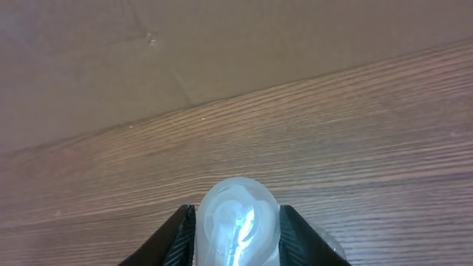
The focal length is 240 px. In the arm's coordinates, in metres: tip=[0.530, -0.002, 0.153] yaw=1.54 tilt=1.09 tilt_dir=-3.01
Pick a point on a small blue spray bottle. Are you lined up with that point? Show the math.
Small blue spray bottle: pixel (236, 221)
Spot straight below the gripper: (236, 222)
Offset right in the image ≈ 0.001 m
Offset up in the image ≈ 0.000 m
Image right, in the arm's axes = (cos(yaw), sin(yaw)) = (cos(1.54), sin(1.54)) = (0.031, 1.000)
Image up, in the arm's axes = (-sin(yaw), cos(yaw)) = (-1.000, 0.031)
Move = offset right · image right + offset up · image up = 0.001 · (0.031, 1.000) + 0.000 · (-1.000, 0.031) = (0.000, 0.001) m
New position = tip + move = (0.530, -0.002) + (0.000, 0.001) = (0.530, -0.001) m
Distance to move = √(0.000² + 0.001²) = 0.001 m
Lined up (within 0.02 m)? 0.001 < 0.02, so yes
